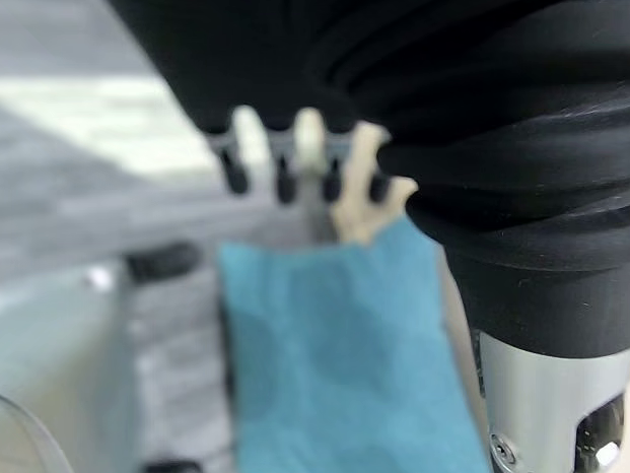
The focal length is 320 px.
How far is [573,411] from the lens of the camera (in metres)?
0.083

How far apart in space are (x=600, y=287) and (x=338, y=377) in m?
0.413

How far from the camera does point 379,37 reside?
6.3 cm

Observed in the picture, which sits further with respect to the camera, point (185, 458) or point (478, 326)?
point (185, 458)

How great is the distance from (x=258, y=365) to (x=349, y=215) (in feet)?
1.122

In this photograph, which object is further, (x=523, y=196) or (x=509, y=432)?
(x=509, y=432)

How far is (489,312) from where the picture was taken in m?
0.081

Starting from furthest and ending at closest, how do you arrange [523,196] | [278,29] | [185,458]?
[185,458], [278,29], [523,196]

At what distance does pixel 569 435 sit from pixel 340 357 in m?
0.376

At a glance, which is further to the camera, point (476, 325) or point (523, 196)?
point (476, 325)

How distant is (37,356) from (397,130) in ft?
1.053

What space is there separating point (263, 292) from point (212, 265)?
0.110m

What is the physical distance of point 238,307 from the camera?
0.529 metres

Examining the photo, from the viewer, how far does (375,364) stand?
16.64 inches

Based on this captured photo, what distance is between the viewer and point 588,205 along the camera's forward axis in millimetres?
58

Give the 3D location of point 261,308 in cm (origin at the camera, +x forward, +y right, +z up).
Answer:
(51.8, -8.8, -11.8)

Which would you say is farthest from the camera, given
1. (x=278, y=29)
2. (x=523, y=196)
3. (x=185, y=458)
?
(x=185, y=458)

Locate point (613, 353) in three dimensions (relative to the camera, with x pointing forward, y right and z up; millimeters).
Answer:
(80, 79, -31)

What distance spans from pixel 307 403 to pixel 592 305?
0.445m

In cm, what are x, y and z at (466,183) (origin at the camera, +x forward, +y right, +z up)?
(6.6, 3.1, 1.1)

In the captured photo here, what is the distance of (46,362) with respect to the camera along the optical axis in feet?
0.810

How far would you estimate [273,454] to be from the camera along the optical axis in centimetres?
45.2

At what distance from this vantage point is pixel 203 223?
0.591 metres
